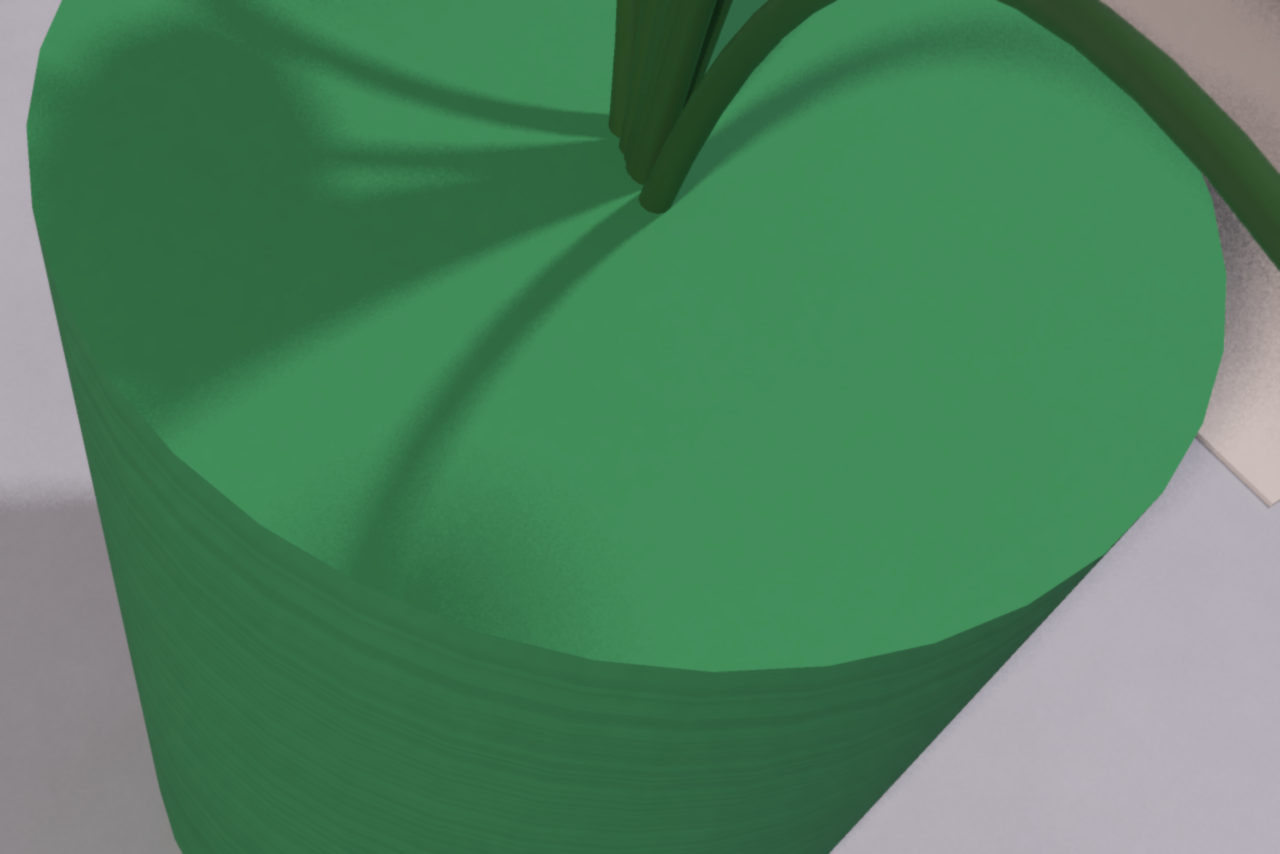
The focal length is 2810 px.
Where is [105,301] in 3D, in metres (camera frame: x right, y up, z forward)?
(-0.058, 0.014, 0.304)

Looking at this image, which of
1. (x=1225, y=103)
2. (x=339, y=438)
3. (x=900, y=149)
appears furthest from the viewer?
(x=1225, y=103)

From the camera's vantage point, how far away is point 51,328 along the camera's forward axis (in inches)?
18.34

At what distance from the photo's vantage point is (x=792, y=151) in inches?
13.34

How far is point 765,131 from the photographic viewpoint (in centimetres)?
34.0

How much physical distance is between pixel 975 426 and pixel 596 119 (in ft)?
0.196

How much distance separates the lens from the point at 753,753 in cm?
31.2

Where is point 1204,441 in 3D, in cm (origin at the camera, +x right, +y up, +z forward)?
(10.0, -0.3, 49.8)

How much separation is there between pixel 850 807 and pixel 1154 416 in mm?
65

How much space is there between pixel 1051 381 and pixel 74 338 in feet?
0.362

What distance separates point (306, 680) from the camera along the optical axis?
315 mm

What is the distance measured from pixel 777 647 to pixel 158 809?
0.498 feet

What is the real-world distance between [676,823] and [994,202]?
0.084 meters

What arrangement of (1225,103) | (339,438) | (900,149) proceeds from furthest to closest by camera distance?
(1225,103), (900,149), (339,438)

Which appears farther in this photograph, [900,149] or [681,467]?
[900,149]

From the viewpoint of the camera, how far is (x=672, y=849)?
1.103 ft

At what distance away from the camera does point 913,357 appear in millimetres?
322

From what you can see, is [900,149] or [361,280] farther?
[900,149]

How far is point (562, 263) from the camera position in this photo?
320 millimetres

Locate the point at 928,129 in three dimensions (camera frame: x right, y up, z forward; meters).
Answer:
(0.035, 0.037, 0.346)

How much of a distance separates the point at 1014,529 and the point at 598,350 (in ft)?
0.164

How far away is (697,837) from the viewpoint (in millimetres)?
334
